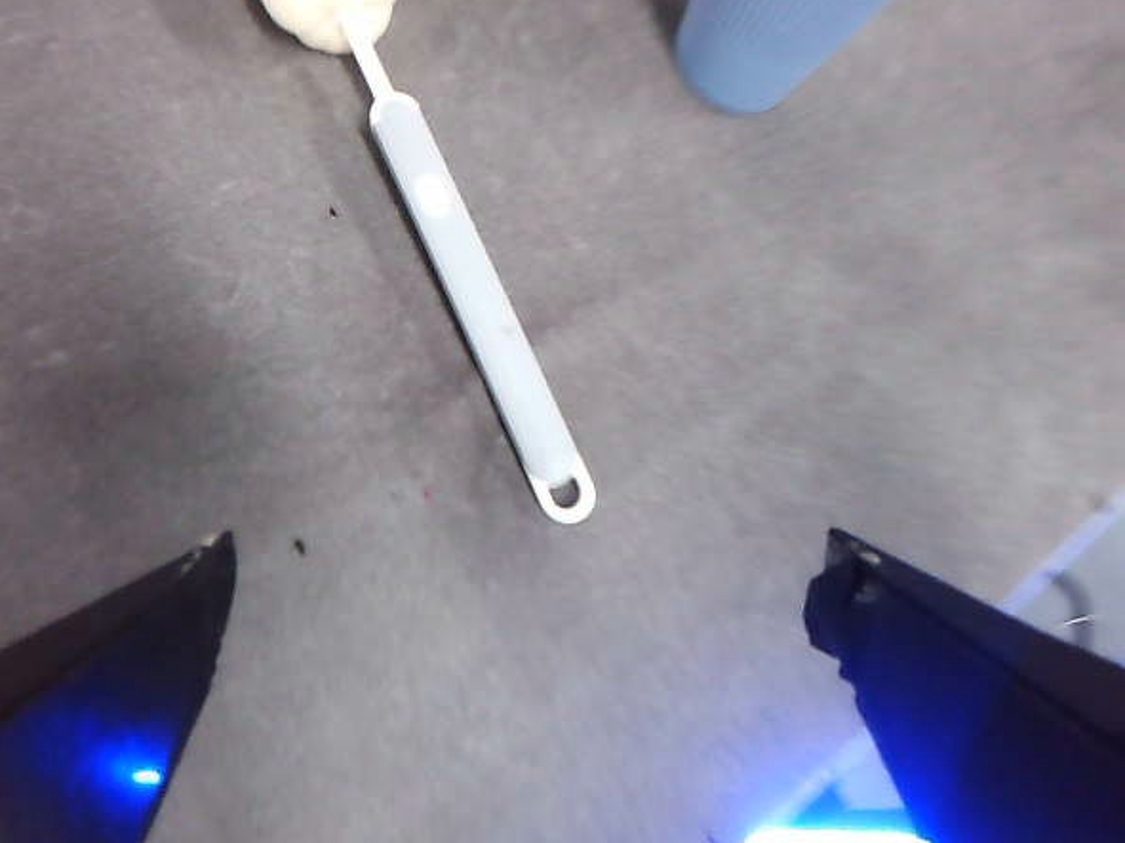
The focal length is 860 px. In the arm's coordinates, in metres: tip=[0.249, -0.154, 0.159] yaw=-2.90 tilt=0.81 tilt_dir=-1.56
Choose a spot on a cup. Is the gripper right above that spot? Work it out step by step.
Cup: at (792, 16)
Going straight down, the gripper lands at: (417, 670)
Offset right in the picture ≈ 0.119 m
Offset up in the picture ≈ 0.227 m
Picture right, in the arm's axes = (cos(yaw), sin(yaw)) = (cos(-2.90), sin(-2.90)) = (-0.971, -0.239)
Picture up, in the arm's axes = (-sin(yaw), cos(yaw)) = (0.239, -0.971)
Move = offset right · picture right + offset up · picture up = 0.119 · (-0.971, -0.239) + 0.227 · (0.239, -0.971) = (-0.061, -0.249) m
Target = tip + move = (0.249, -0.154) + (-0.061, -0.249) = (0.188, -0.403) m
Length of the move = √((-0.061)² + (-0.249)²) = 0.256 m
Lined up (within 0.02 m)? 0.256 ≥ 0.02, so no
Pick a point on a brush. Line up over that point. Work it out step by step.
Brush: at (480, 301)
Going straight down, the gripper lands at: (417, 670)
Offset right in the picture ≈ 0.013 m
Offset up in the picture ≈ 0.121 m
Picture right, in the arm's axes = (cos(yaw), sin(yaw)) = (cos(-2.90), sin(-2.90)) = (-0.971, -0.239)
Picture up, in the arm's axes = (-sin(yaw), cos(yaw)) = (0.239, -0.971)
Move = offset right · picture right + offset up · picture up = 0.013 · (-0.971, -0.239) + 0.121 · (0.239, -0.971) = (0.016, -0.121) m
Target = tip + move = (0.249, -0.154) + (0.016, -0.121) = (0.265, -0.275) m
Length of the move = √(0.016² + (-0.121)²) = 0.122 m
Lined up to begin with (within 0.02 m)? 0.122 ≥ 0.02, so no
